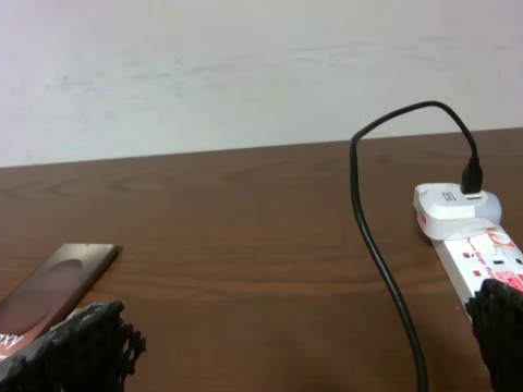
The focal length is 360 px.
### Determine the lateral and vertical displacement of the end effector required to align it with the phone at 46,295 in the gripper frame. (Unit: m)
left: 0.239 meters, down: 0.165 meters

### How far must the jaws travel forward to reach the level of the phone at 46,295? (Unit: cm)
20.2 centimeters

